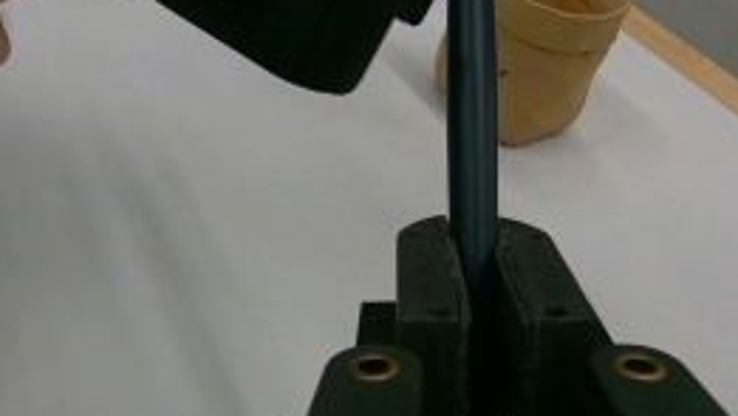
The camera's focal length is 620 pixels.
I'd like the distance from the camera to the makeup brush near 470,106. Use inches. 3.2 inches
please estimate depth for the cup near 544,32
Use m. 0.275 metres
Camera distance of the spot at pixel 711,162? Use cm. 34.3 centimetres
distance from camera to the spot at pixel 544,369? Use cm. 7.2 centimetres
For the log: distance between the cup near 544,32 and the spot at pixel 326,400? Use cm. 24.8 centimetres
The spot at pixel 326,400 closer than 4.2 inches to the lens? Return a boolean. True
